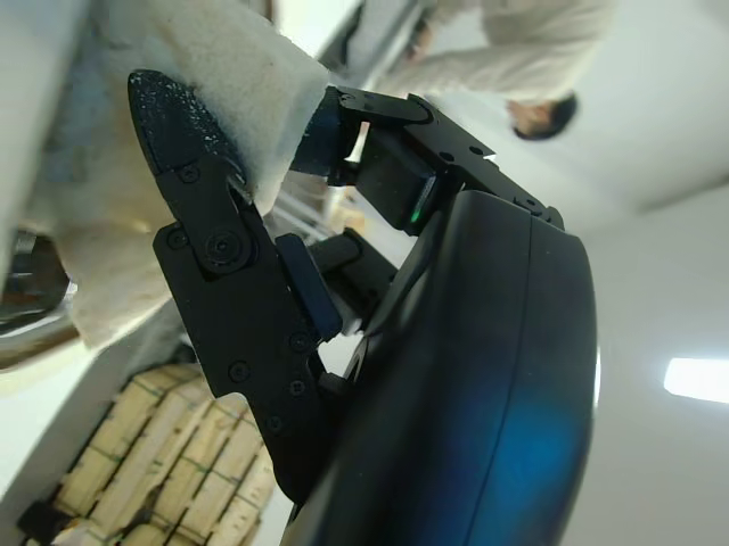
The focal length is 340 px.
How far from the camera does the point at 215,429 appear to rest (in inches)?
120.99

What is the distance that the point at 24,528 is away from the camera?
7.396ft

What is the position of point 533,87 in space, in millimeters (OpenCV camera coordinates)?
(529, -521, 985)

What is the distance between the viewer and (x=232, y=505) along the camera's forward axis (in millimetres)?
2948

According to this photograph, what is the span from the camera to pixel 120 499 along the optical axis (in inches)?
97.19

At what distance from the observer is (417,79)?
108.8 centimetres

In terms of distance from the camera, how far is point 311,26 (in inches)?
21.26

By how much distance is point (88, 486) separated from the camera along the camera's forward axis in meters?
2.498

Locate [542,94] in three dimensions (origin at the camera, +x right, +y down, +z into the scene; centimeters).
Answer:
(56.5, -50.7, 100.2)

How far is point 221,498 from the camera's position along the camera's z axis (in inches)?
116.75

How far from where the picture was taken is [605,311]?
283.4cm

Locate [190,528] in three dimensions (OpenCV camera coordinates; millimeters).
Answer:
(-1367, 2238, 2890)
